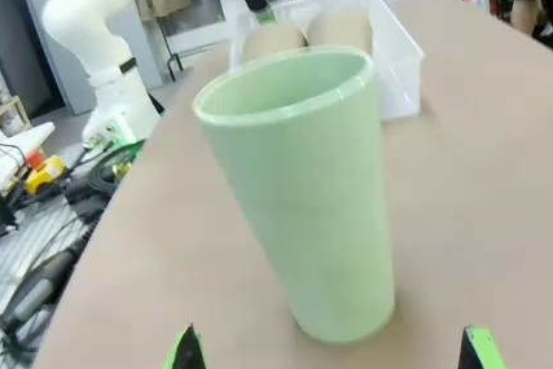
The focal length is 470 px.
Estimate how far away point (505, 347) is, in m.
0.25
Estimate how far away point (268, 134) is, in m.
0.18
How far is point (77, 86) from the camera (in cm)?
371.9
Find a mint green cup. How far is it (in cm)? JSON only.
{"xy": [303, 193], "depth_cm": 20.4}
